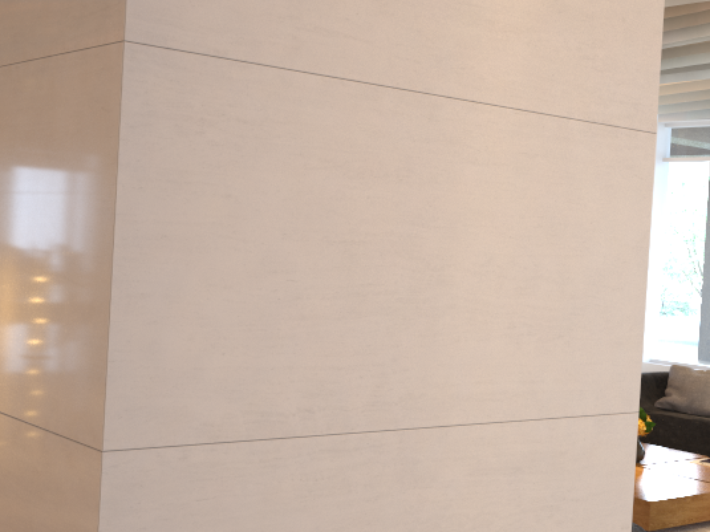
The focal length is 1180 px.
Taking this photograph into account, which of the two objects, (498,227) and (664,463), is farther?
(664,463)

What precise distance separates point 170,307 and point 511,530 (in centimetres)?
89

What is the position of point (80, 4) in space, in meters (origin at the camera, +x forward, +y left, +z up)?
(1.98, 0.44, 0.42)

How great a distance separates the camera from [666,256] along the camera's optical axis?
622 inches

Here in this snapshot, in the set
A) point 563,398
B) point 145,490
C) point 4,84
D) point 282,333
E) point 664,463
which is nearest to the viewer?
point 145,490

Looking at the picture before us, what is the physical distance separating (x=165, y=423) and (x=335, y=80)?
65 cm

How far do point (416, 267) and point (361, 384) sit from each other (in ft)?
0.79

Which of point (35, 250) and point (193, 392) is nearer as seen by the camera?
point (193, 392)

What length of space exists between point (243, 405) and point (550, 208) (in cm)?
78

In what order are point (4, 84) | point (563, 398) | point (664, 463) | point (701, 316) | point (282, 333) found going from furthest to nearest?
point (701, 316), point (664, 463), point (563, 398), point (4, 84), point (282, 333)

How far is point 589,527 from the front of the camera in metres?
2.50

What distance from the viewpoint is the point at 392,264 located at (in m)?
2.15

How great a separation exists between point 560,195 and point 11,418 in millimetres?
1128

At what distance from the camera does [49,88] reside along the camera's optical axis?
6.78ft

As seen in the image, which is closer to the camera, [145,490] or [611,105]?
[145,490]

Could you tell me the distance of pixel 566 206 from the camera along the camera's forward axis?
2.41m

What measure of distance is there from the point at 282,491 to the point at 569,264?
2.59 ft

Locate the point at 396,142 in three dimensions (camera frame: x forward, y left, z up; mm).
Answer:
(2147, -76, 224)

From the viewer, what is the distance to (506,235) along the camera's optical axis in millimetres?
2316

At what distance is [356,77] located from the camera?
209cm

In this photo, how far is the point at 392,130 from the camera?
214 centimetres

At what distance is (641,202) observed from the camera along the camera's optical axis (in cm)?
255

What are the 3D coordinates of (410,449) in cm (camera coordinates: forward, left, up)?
(220, -10, -34)
